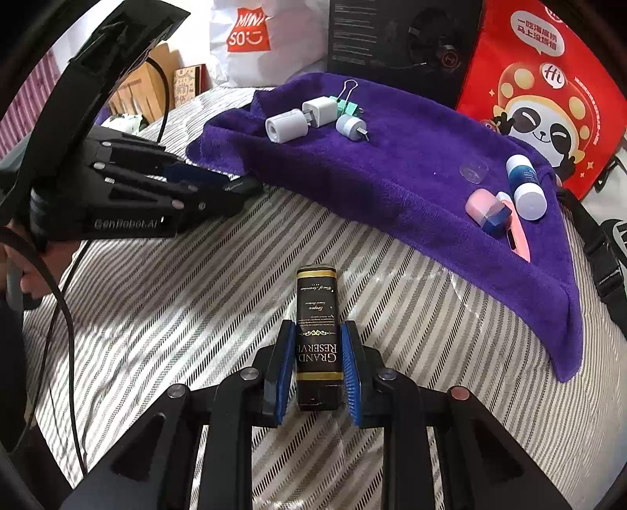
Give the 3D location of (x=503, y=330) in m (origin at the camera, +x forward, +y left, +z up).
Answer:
(0.120, -0.122, -0.042)

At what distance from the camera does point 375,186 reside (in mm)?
130

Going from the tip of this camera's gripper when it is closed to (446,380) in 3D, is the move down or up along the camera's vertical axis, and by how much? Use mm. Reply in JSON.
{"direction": "down", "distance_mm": 27}

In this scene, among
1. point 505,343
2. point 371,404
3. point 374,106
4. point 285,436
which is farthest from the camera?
point 374,106

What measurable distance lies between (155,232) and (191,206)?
0.035 meters

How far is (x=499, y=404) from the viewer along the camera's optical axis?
97mm

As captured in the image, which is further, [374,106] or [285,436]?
[374,106]

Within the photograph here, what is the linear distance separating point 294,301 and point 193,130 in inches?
10.95

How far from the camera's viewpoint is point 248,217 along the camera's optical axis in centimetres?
16.6

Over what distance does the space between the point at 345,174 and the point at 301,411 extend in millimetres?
132

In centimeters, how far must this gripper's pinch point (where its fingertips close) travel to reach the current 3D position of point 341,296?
2.3

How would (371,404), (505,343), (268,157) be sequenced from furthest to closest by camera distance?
1. (268,157)
2. (505,343)
3. (371,404)

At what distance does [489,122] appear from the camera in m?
0.206

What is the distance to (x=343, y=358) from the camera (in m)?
0.104

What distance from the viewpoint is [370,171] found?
7.31 inches

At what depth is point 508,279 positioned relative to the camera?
0.374ft

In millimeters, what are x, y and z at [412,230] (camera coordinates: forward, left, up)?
(136, -56, 22)

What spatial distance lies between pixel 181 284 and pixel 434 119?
311 millimetres

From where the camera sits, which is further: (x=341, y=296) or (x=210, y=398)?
(x=341, y=296)

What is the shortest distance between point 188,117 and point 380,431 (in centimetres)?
42.7

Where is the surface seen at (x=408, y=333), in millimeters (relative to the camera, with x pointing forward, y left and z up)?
(124, -50, -37)

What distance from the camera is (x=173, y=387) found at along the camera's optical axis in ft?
0.208

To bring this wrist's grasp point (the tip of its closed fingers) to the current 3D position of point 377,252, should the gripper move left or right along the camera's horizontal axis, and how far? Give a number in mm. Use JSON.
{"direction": "right", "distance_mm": 36}

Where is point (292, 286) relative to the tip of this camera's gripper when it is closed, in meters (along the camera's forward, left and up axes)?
(0.009, 0.016, 0.025)

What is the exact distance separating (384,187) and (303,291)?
0.241 feet

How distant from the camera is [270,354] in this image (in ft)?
0.298

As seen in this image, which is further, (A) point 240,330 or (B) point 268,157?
(B) point 268,157
